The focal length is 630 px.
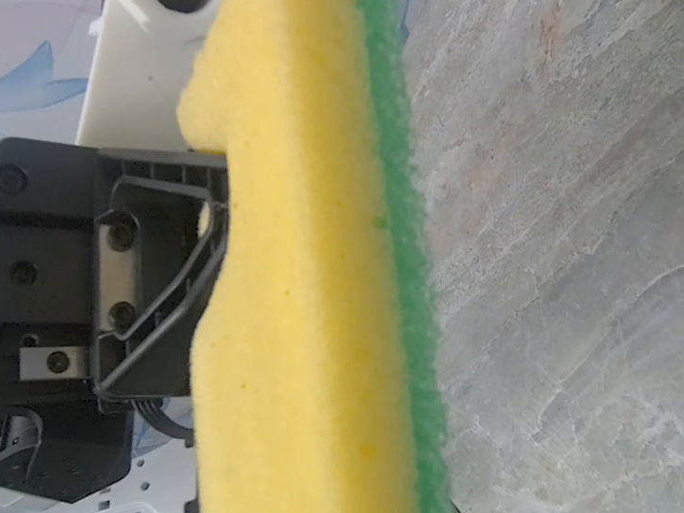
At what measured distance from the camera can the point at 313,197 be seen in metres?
0.090

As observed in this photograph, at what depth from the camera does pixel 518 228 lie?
448mm

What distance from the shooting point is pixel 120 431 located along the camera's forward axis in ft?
0.972

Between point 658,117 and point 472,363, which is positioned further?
point 472,363

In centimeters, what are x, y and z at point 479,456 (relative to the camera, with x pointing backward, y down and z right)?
(-41.5, 13.0, 9.5)

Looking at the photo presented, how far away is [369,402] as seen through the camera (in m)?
0.085

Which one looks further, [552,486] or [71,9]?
[71,9]

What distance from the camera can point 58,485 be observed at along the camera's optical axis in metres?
0.314

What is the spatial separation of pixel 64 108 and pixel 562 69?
42.9 centimetres

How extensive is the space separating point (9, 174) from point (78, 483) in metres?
0.186

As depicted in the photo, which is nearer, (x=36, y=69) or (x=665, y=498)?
(x=665, y=498)

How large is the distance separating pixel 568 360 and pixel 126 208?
0.960ft

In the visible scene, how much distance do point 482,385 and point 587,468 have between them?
0.329 feet

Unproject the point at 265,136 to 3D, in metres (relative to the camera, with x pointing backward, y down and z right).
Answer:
(-0.099, -0.017, -0.011)

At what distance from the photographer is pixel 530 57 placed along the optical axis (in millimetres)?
489

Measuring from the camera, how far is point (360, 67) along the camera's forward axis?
0.095 metres

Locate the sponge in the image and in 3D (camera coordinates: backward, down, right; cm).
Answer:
(306,290), at (-8.9, 0.5, -0.5)

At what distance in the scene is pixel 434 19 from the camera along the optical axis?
0.622 metres
